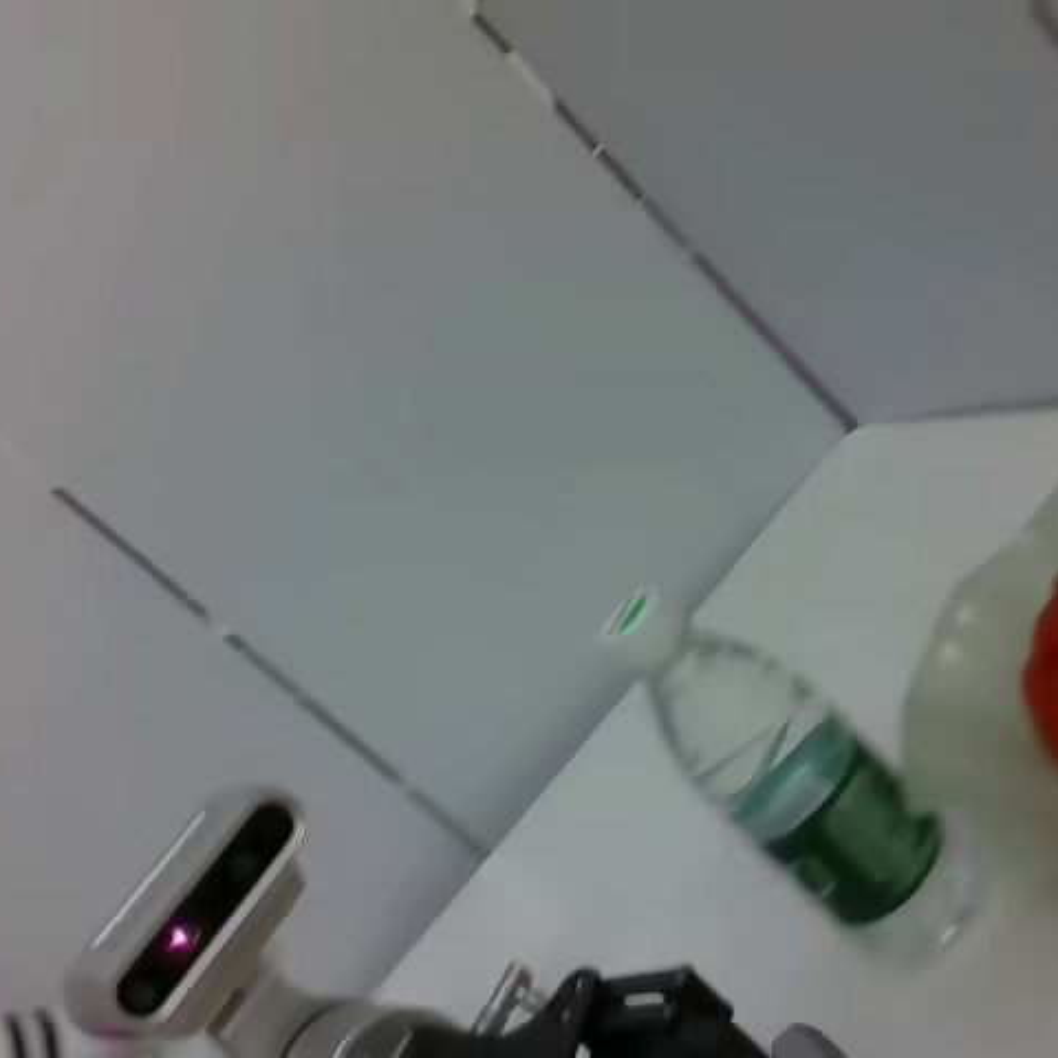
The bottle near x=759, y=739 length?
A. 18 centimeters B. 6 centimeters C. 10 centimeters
A
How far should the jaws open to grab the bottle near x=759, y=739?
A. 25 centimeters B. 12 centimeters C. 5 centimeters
C
